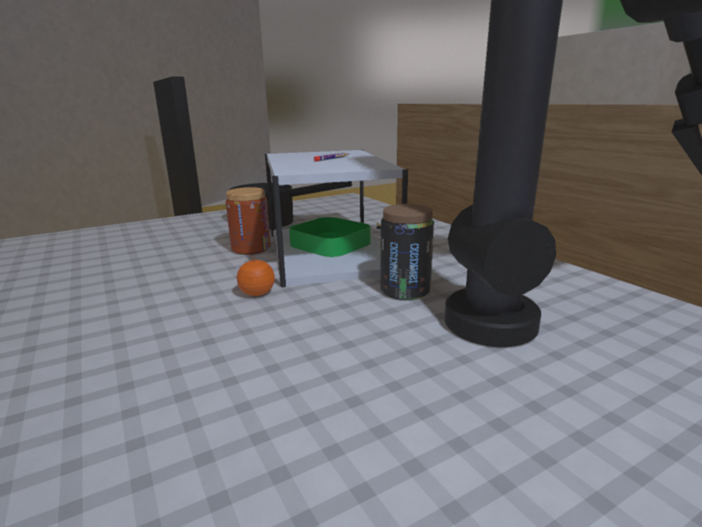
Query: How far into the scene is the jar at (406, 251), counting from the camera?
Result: Roughly 71.5 centimetres.
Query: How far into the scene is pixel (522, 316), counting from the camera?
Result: Roughly 61.4 centimetres.
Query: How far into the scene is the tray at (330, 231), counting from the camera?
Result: Roughly 107.8 centimetres.
